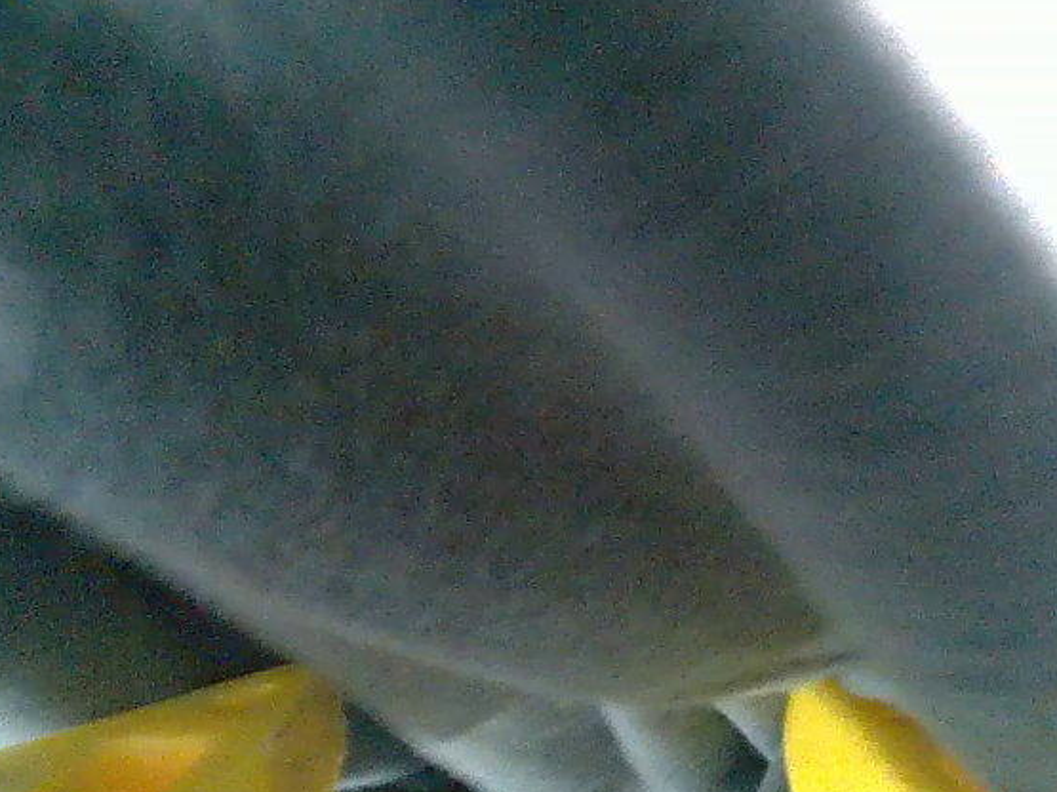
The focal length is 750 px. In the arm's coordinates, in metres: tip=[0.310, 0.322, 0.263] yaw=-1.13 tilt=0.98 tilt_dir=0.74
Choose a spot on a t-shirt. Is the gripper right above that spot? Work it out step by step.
T-shirt: at (520, 360)
Going straight down, the gripper lands at: (565, 703)
Error right in the image ~ 0.016 m (as if seen from straight overhead; perspective puts the point's pixel left of the landing spot)
Error up in the image ~ 0.021 m
Image right, in the arm's axes = (cos(yaw), sin(yaw)) = (cos(-1.13), sin(-1.13)) = (0.427, -0.904)
Image up, in the arm's axes = (-sin(yaw), cos(yaw)) = (0.904, 0.427)
Move = error right * image right + error up * image up = 0.016 * (0.427, -0.904) + 0.021 * (0.904, 0.427) = (0.026, -0.005) m
Goal = tip + move = (0.310, 0.322) + (0.026, -0.005) = (0.336, 0.317) m
Length of the move = sqrt(0.026**2 + (-0.005)**2) = 0.026 m
Lined up (within 0.02 m)? 0.026 >= 0.02, so no
